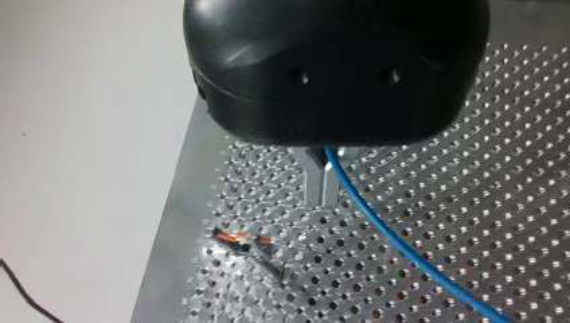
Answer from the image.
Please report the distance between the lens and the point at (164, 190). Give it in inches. 18.1 inches
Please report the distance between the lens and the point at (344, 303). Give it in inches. 14.9 inches
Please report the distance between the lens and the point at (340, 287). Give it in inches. 15.1 inches
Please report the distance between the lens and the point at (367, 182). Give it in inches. 16.4 inches
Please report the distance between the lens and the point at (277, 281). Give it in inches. 15.5 inches
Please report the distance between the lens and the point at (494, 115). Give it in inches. 17.0 inches
